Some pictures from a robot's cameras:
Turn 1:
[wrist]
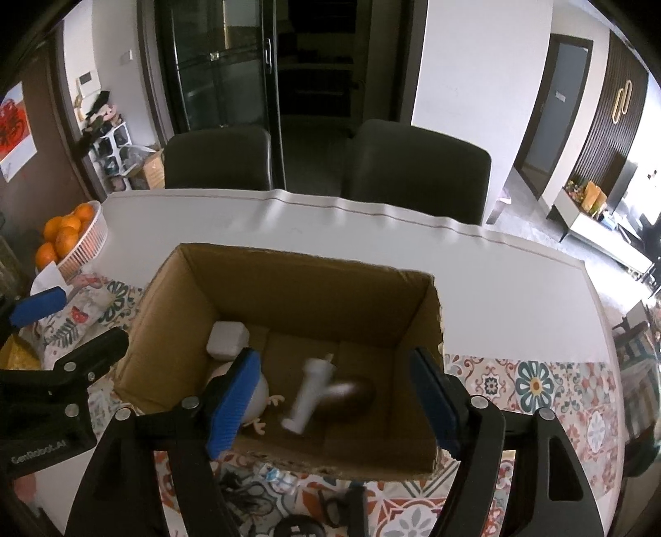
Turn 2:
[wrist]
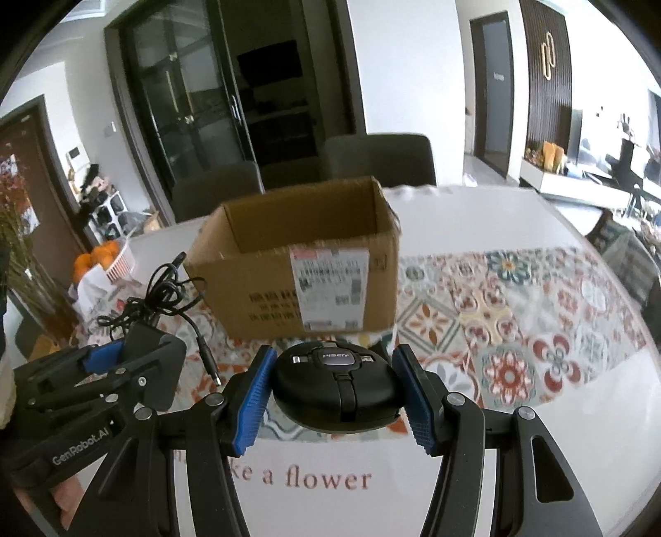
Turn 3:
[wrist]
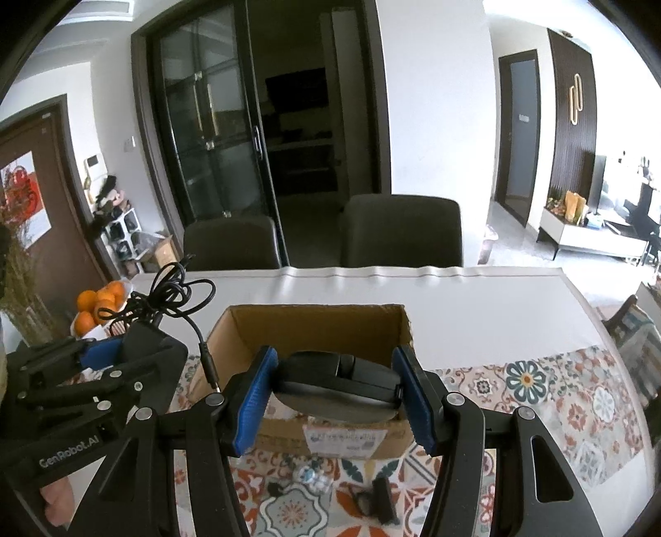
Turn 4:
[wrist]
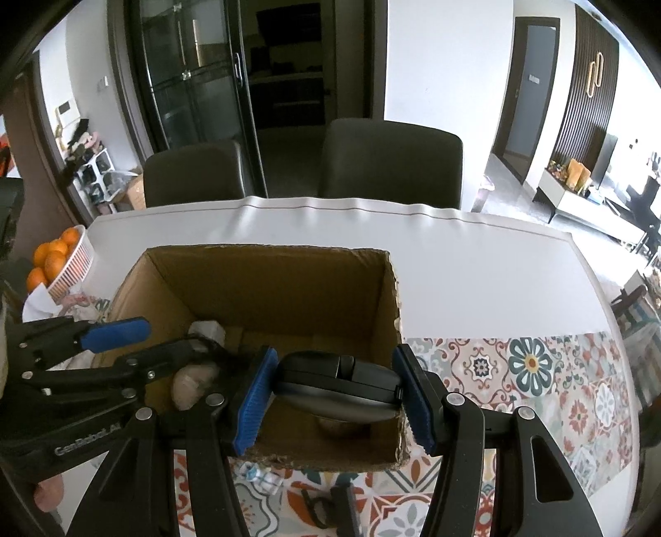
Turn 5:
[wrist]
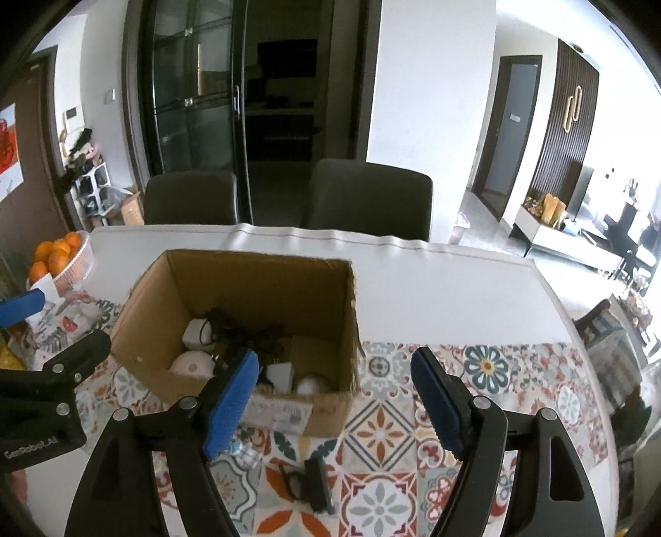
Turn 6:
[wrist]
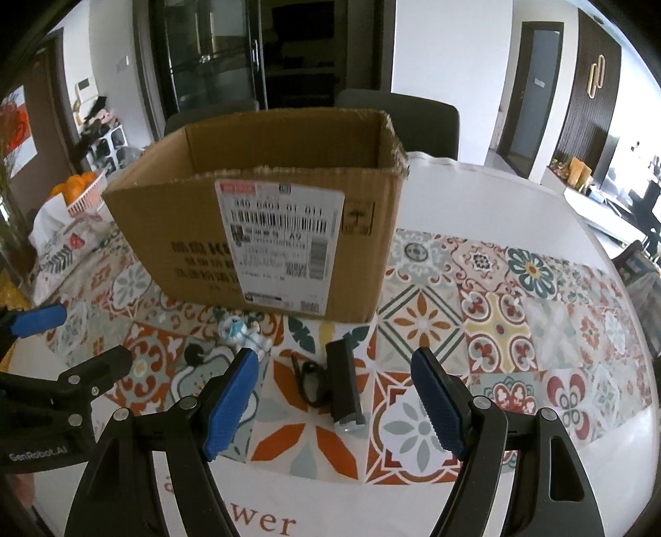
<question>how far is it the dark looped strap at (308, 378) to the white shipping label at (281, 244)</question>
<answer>approx. 11.2cm</answer>
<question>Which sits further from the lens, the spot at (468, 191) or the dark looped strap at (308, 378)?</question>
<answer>the spot at (468, 191)</answer>
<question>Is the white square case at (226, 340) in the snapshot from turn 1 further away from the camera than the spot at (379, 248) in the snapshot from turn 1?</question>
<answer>no</answer>
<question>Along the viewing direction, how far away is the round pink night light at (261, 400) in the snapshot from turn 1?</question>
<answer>approx. 23.9cm</answer>
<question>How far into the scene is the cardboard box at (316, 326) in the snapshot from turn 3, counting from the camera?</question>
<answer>approx. 32.6cm</answer>
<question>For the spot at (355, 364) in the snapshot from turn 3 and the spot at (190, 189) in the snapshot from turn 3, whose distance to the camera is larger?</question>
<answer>the spot at (190, 189) in the snapshot from turn 3</answer>
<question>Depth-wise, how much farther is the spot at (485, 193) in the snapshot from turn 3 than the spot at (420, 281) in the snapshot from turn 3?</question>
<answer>approx. 65.7cm</answer>
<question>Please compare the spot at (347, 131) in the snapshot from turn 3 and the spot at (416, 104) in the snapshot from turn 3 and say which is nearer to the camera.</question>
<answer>the spot at (416, 104) in the snapshot from turn 3</answer>
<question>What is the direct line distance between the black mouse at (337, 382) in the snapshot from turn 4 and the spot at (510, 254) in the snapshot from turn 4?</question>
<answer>approx. 46.4cm</answer>
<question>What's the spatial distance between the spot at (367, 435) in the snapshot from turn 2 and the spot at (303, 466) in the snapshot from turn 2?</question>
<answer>approx. 7.8cm</answer>
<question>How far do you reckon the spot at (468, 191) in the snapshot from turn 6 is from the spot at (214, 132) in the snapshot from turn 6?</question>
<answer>approx. 42.5cm</answer>
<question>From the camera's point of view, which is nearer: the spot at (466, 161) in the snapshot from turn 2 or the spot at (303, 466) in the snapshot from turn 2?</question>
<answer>the spot at (303, 466) in the snapshot from turn 2</answer>
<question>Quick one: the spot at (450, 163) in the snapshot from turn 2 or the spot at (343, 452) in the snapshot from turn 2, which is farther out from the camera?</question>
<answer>the spot at (450, 163) in the snapshot from turn 2</answer>
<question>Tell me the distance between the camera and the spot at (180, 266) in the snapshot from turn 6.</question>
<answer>approx. 19.6cm</answer>
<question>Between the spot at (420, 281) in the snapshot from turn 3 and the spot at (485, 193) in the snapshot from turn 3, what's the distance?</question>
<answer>approx. 108.3cm</answer>
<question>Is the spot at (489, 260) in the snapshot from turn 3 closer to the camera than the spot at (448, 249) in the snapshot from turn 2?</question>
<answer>no</answer>
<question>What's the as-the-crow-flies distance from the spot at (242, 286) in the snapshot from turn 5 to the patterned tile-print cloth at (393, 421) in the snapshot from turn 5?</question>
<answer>approx. 25.2cm</answer>
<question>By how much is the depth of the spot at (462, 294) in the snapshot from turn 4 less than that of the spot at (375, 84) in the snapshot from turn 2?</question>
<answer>67.6cm</answer>
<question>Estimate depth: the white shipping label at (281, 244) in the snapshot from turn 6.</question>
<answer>approx. 16.2cm</answer>
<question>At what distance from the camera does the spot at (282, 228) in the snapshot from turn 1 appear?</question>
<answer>approx. 44.6cm</answer>
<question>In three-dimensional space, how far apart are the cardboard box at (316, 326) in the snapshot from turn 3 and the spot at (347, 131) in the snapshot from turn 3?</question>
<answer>approx. 137.5cm</answer>
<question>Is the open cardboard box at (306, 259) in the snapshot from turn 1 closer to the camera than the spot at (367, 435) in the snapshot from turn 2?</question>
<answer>yes</answer>
